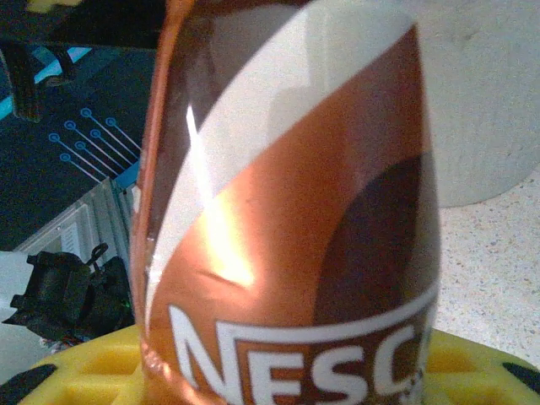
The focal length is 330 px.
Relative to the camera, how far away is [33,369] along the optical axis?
6.2cm

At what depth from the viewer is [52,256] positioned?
0.38m

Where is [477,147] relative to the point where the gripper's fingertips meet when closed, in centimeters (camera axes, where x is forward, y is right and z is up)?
(17.9, 17.0, 8.3)

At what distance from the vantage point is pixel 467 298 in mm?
316

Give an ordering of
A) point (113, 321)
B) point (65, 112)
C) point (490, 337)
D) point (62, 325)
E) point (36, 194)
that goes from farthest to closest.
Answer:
point (36, 194)
point (65, 112)
point (113, 321)
point (62, 325)
point (490, 337)

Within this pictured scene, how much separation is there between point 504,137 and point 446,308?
0.17 m

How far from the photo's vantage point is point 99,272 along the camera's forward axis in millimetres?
522

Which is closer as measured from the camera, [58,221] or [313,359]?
[313,359]

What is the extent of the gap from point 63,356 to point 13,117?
624mm

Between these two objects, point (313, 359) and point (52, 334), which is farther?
point (52, 334)

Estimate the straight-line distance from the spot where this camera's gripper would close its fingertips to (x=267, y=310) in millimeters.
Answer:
47

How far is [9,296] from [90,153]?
1.189 ft

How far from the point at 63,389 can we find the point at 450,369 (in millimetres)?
75

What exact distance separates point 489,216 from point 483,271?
6.2 cm

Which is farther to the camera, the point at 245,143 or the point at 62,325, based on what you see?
the point at 62,325

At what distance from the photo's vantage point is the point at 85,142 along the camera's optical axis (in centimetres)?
61.2

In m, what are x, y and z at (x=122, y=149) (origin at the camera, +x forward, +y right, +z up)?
(0.657, -0.297, 0.112)

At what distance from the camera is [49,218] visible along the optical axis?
0.68 metres

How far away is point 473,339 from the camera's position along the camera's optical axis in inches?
11.70

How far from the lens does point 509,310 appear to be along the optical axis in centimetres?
29.7

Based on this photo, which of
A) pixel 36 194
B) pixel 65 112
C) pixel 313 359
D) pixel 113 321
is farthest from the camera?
pixel 36 194

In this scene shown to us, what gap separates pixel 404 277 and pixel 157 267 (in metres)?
0.04

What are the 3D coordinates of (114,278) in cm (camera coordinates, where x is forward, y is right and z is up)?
(50.5, -24.1, -11.2)

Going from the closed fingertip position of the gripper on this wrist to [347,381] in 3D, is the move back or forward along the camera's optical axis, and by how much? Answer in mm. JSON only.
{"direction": "back", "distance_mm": 42}

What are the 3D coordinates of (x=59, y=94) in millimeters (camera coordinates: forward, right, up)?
(543, -352, 185)

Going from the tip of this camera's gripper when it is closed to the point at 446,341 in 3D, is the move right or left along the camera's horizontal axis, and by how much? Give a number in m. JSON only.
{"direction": "right", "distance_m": 0.037}

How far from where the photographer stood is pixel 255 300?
5.0 centimetres
